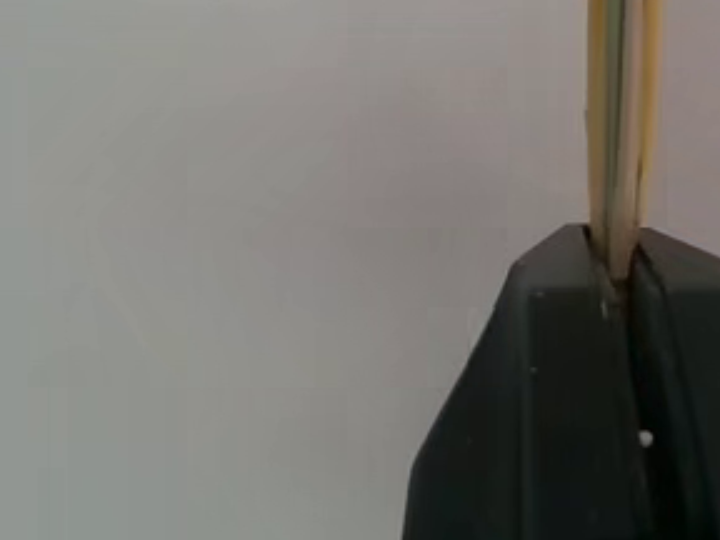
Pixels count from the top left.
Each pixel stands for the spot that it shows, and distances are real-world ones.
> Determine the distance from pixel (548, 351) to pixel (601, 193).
3.5 centimeters
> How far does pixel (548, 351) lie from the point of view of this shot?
7.2 centimeters
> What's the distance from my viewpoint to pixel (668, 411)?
6.7 centimeters
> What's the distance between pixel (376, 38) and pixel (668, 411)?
9.0 centimeters
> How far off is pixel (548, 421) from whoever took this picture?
6.7 centimeters
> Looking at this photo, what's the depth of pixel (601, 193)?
10.2 centimeters
